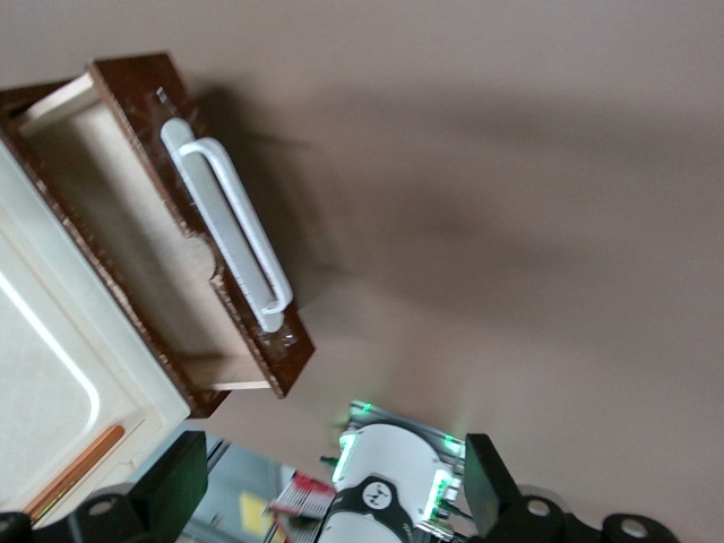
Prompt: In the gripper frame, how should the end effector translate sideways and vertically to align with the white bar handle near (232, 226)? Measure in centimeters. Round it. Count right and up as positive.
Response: (-11, 6)

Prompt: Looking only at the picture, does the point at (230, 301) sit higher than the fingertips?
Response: yes

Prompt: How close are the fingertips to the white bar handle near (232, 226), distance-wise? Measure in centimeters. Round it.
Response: 28

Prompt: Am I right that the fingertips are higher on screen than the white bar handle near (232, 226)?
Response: no

